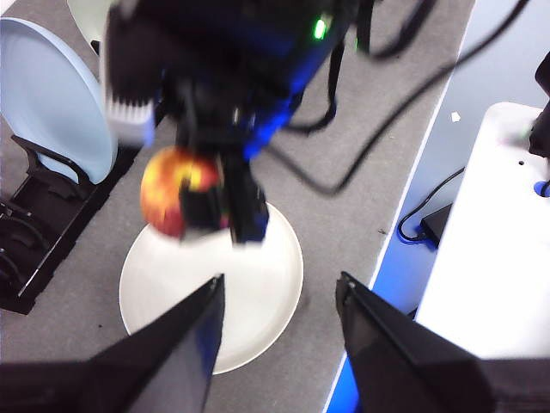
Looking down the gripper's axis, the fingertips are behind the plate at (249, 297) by 24.9 cm.
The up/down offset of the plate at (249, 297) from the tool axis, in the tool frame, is 16.3 cm down.
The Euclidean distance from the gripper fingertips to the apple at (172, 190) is 13.1 cm.
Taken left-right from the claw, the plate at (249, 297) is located 3.5 cm left.
